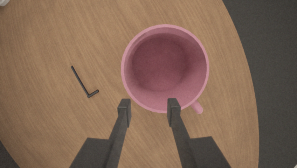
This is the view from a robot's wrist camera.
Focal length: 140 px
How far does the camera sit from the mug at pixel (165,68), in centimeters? 21.3 centimeters.
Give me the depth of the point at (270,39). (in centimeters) The depth is 100.4 centimeters.
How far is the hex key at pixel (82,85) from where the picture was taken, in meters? It's about 0.215 meters away.
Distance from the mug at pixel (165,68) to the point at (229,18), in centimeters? Around 15.6 centimeters, point to point.
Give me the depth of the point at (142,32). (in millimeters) Approximately 123 millimeters.
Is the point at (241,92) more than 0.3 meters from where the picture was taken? No
